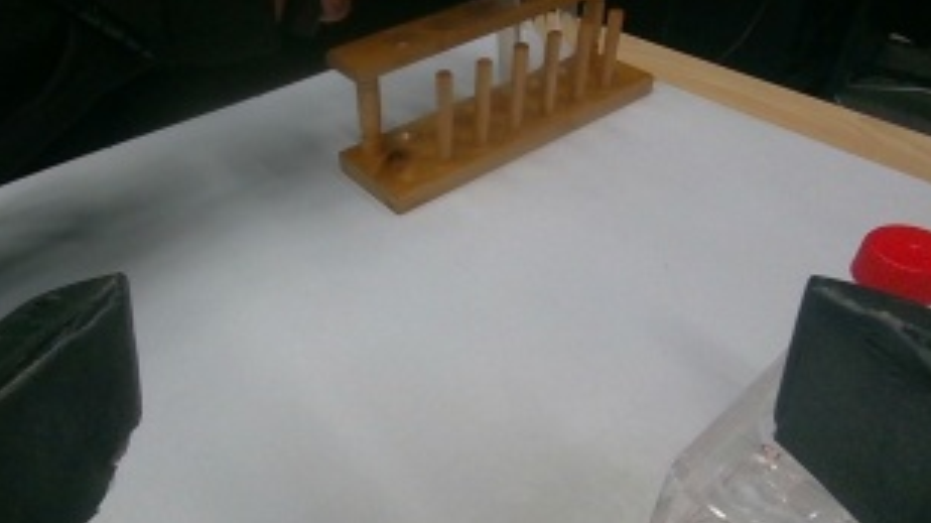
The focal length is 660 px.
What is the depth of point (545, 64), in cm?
43.2
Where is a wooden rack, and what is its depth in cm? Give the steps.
Pixel: (415, 161)
Opposite edges: (464, 3), (516, 154)
Size in the image = sqrt((516 - 464)**2 + (154 - 3)**2) = 160 px
Real size ~ 10.2 cm
Distance = focal length * real size / size in the image = 660 * 10.2 / 160 = 42.1 cm
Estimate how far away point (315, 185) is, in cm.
43.6
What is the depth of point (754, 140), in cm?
43.8
